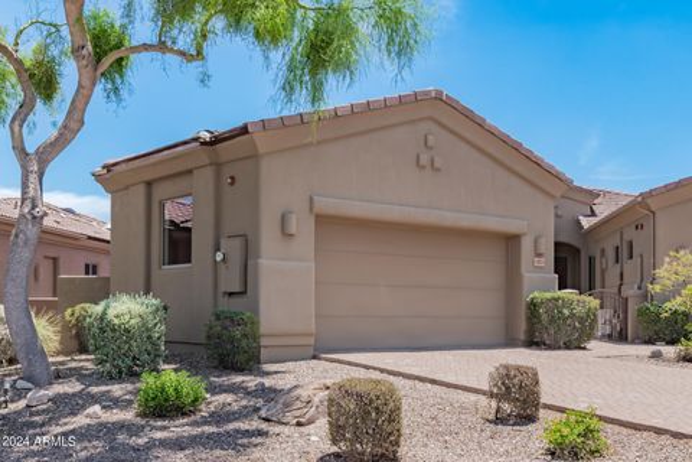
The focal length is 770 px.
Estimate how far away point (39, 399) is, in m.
9.285
